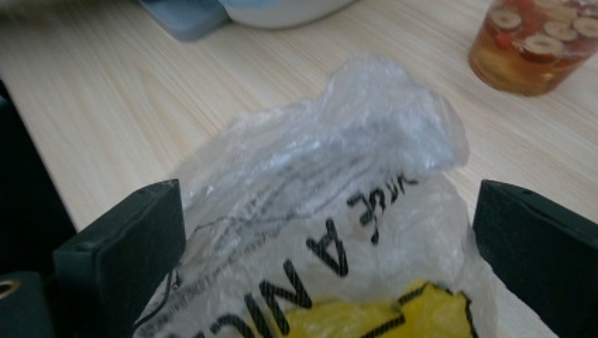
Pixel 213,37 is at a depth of 20.0 cm.
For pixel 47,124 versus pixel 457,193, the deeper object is pixel 47,124.
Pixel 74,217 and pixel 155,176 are 4.1 cm apart.
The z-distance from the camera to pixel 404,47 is 18.4 cm.
